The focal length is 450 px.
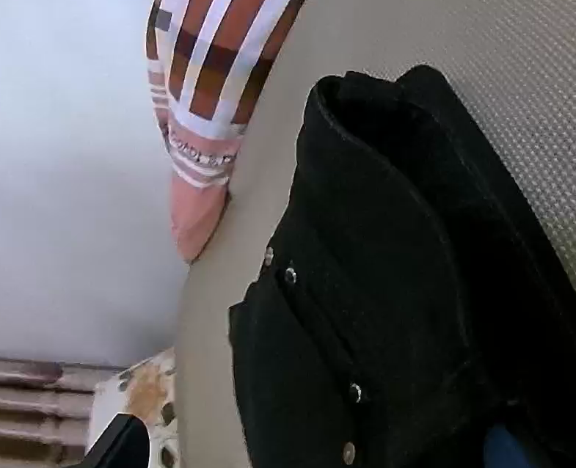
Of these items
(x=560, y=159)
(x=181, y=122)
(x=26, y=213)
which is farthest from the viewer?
(x=26, y=213)

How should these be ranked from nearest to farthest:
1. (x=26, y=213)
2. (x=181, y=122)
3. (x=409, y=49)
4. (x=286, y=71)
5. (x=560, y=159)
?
1. (x=560, y=159)
2. (x=409, y=49)
3. (x=286, y=71)
4. (x=181, y=122)
5. (x=26, y=213)

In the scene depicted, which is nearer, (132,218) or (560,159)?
(560,159)

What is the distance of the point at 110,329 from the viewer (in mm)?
1155

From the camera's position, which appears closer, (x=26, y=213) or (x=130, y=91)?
(x=130, y=91)

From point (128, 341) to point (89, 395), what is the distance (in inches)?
8.32

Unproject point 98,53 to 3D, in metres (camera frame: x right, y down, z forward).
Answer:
(-0.295, -0.289, 0.625)

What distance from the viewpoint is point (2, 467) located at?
932mm

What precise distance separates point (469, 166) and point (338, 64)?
204mm

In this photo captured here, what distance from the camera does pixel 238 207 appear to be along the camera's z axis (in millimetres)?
543

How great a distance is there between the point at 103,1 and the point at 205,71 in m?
0.27

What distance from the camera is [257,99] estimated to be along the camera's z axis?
496 mm

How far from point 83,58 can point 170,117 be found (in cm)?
22.8

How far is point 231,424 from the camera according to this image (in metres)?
0.47

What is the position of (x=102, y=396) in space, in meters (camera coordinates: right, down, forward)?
(-0.480, 0.399, 1.032)

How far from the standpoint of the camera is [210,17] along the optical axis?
440 mm

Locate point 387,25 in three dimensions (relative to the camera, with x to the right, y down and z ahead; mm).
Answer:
(61, -136, 264)

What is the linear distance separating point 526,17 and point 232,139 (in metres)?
0.41

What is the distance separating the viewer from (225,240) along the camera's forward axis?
591 millimetres

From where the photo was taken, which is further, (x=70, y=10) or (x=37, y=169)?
(x=37, y=169)

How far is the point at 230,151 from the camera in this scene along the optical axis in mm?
538

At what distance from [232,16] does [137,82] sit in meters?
0.31

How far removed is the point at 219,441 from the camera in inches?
20.41
